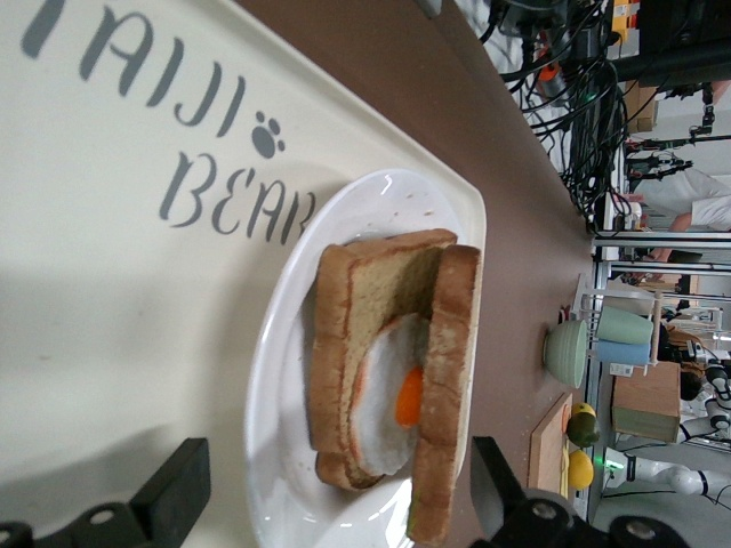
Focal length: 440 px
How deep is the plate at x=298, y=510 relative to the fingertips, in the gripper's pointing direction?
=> 4.3 cm
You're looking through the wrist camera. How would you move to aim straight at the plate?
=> 2.4 cm left, 5.4 cm down
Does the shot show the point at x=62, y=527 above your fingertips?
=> no
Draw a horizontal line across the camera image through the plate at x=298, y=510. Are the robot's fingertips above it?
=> yes
